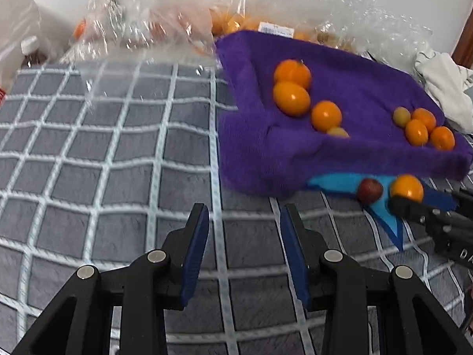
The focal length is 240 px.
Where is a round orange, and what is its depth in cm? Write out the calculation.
Location: (291, 96)
Endpoints: (272, 92), (310, 106)
Span in the image = √((310 - 272)² + (106 - 92)²) = 40 px
Physical span ≈ 3.9 cm
Distance = focal length · physical span / span in the image = 240 · 3.9 / 40 = 23.4 cm
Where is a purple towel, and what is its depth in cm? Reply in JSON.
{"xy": [271, 151], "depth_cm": 16.2}
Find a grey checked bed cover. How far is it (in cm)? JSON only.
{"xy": [70, 183], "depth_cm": 14.2}
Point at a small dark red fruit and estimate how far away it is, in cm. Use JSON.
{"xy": [369, 191], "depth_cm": 18.1}
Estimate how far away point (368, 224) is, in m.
0.174
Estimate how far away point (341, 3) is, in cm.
38.7
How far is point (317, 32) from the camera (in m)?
0.393
